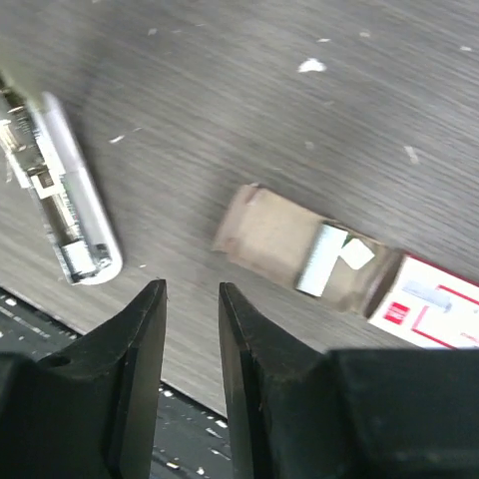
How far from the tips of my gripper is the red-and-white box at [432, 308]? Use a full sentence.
Measured from the fingertips, the red-and-white box is 12.3 centimetres away.
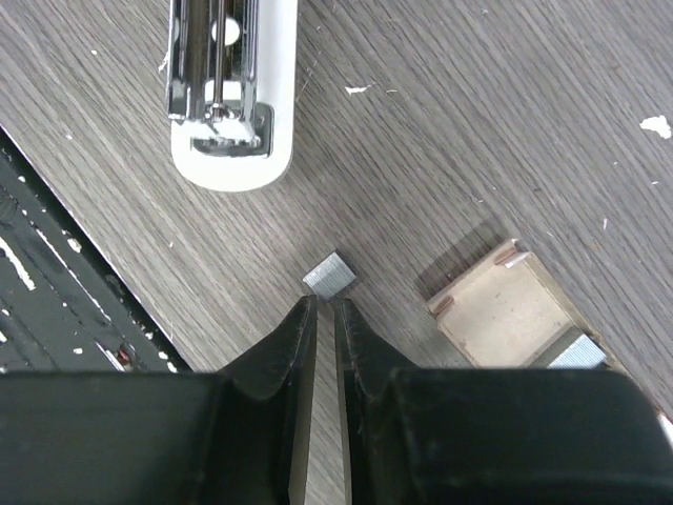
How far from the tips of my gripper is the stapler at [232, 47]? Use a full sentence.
Measured from the fingertips, the stapler is 9.0 centimetres away.
